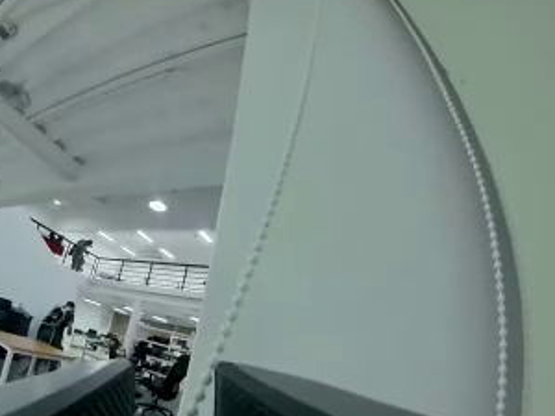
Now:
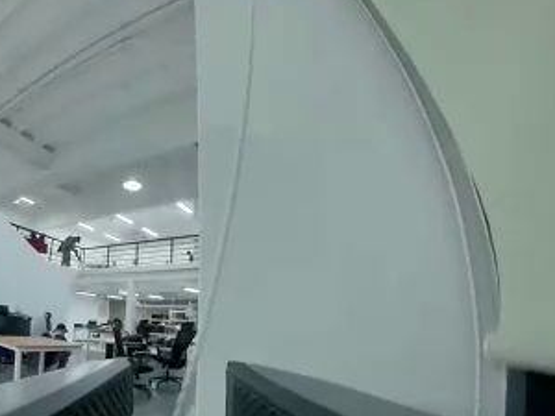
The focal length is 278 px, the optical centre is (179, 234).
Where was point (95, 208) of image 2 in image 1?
[118, 220]
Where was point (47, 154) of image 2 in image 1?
[76, 166]
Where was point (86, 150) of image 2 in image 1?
[114, 170]
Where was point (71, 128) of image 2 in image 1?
[103, 146]
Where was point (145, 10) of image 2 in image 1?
[194, 43]
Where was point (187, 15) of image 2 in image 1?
[237, 55]
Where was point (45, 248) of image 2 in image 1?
[60, 250]
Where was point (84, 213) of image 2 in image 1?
[106, 223]
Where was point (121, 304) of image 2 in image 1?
[124, 319]
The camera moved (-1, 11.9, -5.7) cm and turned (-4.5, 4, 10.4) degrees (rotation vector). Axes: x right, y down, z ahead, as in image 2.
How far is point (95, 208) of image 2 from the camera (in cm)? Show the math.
Match in image 1: (118, 220)
Lens distortion: small
Without the rotation = (118, 220) rotated by (4.5, -4, -10.4) degrees = (93, 211)
Shift in y = 211 - 208 = 3 px, too small to triangulate
Estimated depth: about 401.3 cm
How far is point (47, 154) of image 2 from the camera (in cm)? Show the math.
Match in image 1: (76, 166)
Lens distortion: too large to triangulate
Estimated depth: about 229.2 cm
